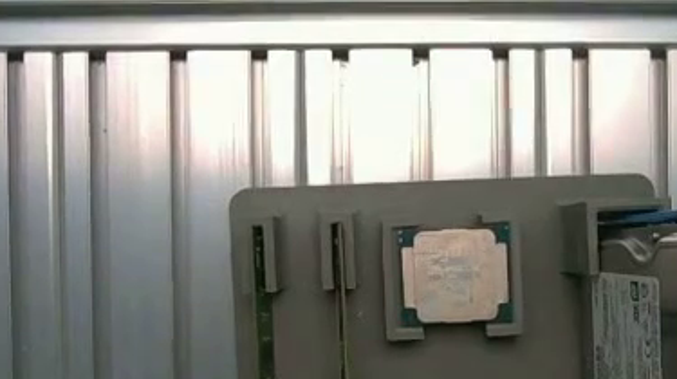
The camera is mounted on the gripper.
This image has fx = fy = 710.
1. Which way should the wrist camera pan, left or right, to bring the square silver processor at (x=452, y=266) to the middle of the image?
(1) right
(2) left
1
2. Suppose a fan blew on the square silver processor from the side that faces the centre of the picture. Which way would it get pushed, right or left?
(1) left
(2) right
2
